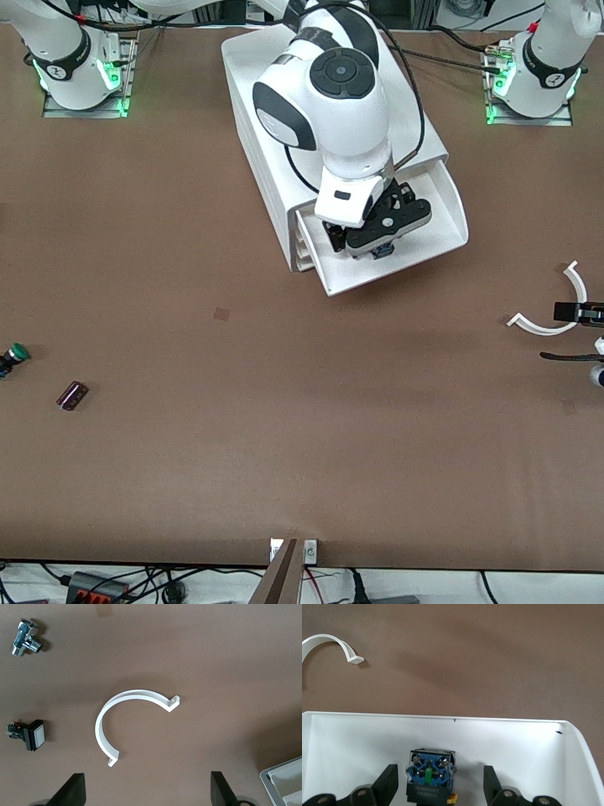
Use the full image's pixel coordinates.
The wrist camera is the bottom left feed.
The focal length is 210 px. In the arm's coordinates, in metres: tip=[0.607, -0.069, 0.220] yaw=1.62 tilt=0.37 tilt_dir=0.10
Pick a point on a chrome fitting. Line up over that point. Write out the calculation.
Chrome fitting: pixel (25, 638)
Going straight down, the gripper lands at: (153, 673)
Offset right in the picture ≈ -0.193 m
Offset up in the picture ≈ 0.069 m
Picture right, in the arm's axes = (cos(yaw), sin(yaw)) = (cos(1.62), sin(1.62)) = (-0.049, 0.999)
Picture up, in the arm's axes = (-sin(yaw), cos(yaw)) = (-0.999, -0.049)
Move = offset right × picture right + offset up × picture up = -0.193 × (-0.049, 0.999) + 0.069 × (-0.999, -0.049) = (-0.059, -0.196) m
Goal = tip + move = (0.607, -0.069) + (-0.059, -0.196) = (0.548, -0.265) m
Distance to move = √((-0.059)² + (-0.196)²) = 0.205 m
Lined up before moving (within 0.02 m)? 0.205 ≥ 0.02, so no
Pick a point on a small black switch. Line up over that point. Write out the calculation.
Small black switch: pixel (29, 735)
Going straight down, the gripper lands at: (153, 673)
Offset right in the picture ≈ -0.225 m
Offset up in the picture ≈ -0.098 m
Picture right, in the arm's axes = (cos(yaw), sin(yaw)) = (cos(1.62), sin(1.62)) = (-0.049, 0.999)
Picture up, in the arm's axes = (-sin(yaw), cos(yaw)) = (-0.999, -0.049)
Move = offset right × picture right + offset up × picture up = -0.225 × (-0.049, 0.999) + (-0.098) × (-0.999, -0.049) = (0.109, -0.220) m
Goal = tip + move = (0.607, -0.069) + (0.109, -0.220) = (0.716, -0.289) m
Distance to move = √(0.109² + (-0.220)²) = 0.246 m
Lined up before moving (within 0.02 m)? 0.246 ≥ 0.02, so no
